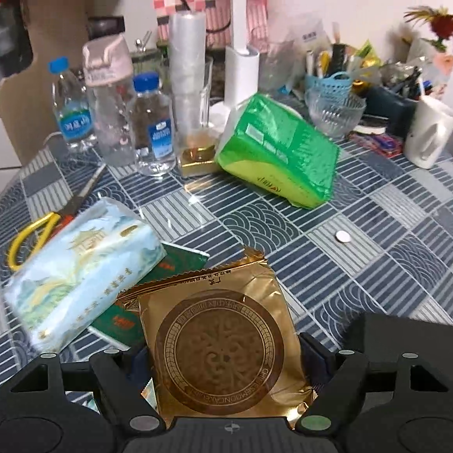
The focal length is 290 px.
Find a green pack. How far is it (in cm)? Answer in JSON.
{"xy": [271, 148], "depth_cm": 29.9}
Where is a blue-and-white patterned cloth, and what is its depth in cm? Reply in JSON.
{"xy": [425, 255], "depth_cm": 31.9}
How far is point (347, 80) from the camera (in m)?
0.433
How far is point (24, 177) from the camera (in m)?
0.402
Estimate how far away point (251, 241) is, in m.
0.322
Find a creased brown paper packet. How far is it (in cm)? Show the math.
Position in the image: (221, 338)
Edge pixels: (153, 375), (294, 328)
Span in the image = sqrt((294 - 153)**2 + (375 - 328)**2) = 149 px
Physical span ~ 6.2 cm
Distance = focal length * physical span / span in the image = 290 * 6.2 / 149 = 12.1 cm
